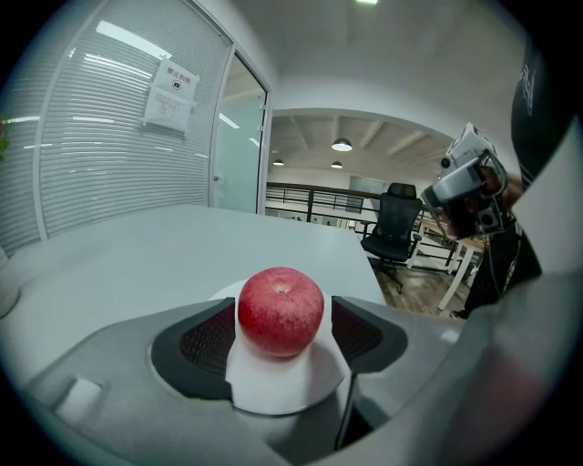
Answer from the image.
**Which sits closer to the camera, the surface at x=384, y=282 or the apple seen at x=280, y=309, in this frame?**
The apple seen at x=280, y=309.

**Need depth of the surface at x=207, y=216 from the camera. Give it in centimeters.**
About 53.7 centimeters.

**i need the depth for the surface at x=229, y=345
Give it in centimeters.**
About 6.9 centimeters.

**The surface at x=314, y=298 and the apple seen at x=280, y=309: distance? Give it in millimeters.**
About 23 millimeters.

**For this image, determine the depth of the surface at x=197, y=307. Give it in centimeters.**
About 6.1 centimeters.

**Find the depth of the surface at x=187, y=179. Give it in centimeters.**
About 80.8 centimeters.

